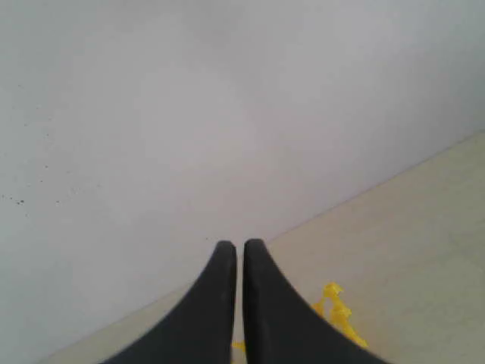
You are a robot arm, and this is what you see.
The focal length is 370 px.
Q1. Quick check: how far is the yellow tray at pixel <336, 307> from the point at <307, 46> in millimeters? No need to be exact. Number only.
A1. 398

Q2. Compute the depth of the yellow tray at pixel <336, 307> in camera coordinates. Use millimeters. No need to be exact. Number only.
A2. 391

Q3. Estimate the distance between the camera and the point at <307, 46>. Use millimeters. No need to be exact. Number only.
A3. 600

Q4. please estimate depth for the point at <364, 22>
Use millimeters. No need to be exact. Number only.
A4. 582

